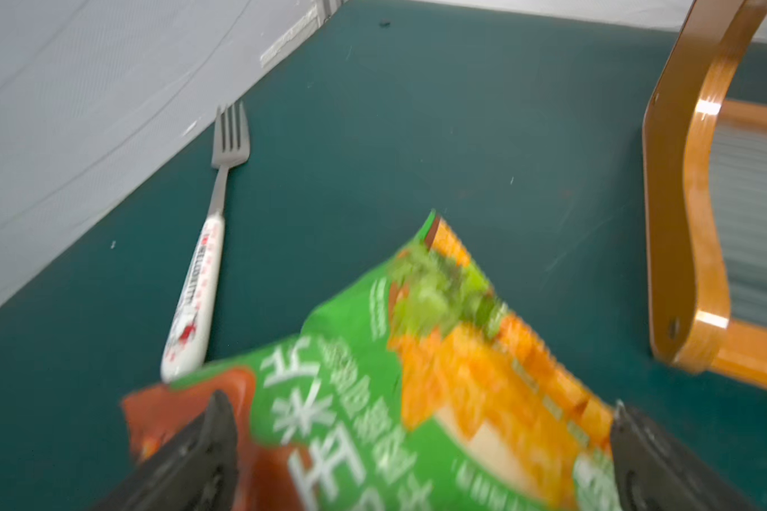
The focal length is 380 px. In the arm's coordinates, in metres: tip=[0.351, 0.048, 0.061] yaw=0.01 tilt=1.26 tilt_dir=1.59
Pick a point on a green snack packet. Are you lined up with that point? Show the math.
Green snack packet: at (425, 438)
Spot straight below the gripper: (425, 437)
Error right in the image ≈ 0.001 m
Error up in the image ≈ 0.000 m
Image right, in the arm's axes = (cos(yaw), sin(yaw)) = (cos(0.01), sin(0.01)) = (1.000, 0.010)
Image up, in the arm's axes = (-sin(yaw), cos(yaw)) = (-0.010, 1.000)
Move = error right × image right + error up × image up = 0.001 × (1.000, 0.010) + 0.000 × (-0.010, 1.000) = (0.001, 0.000) m
New position = tip + move = (0.351, 0.048) + (0.001, 0.000) = (0.352, 0.048) m
Distance to move = √(0.001² + 0.000²) = 0.001 m
Lined up (within 0.02 m)? 0.001 < 0.02, so yes
